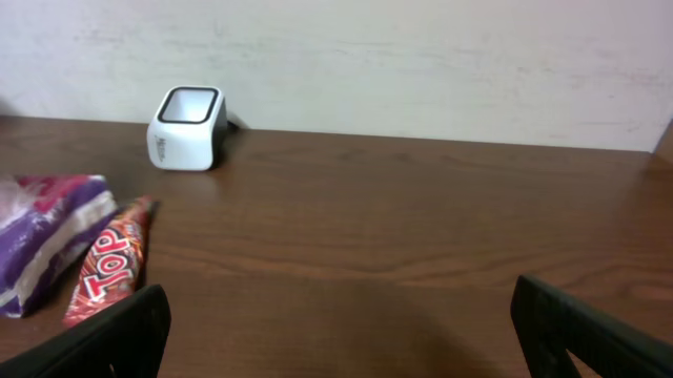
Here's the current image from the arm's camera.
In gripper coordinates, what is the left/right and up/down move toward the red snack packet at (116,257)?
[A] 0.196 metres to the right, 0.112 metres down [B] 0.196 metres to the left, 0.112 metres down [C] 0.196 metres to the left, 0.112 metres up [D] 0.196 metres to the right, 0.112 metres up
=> B
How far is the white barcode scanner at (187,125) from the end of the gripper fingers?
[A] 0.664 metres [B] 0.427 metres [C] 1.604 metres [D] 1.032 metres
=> B
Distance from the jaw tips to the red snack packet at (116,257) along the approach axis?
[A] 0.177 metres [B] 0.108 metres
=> A
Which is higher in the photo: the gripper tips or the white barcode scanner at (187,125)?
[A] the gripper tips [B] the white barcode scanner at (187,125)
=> B
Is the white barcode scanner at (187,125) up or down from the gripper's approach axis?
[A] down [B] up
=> A
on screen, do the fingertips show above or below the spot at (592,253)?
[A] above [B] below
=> B
